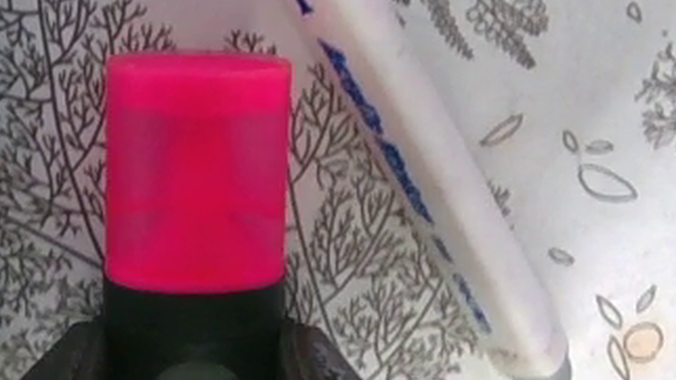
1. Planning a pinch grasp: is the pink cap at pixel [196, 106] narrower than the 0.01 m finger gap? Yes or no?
no
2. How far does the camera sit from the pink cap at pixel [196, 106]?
12.1 cm
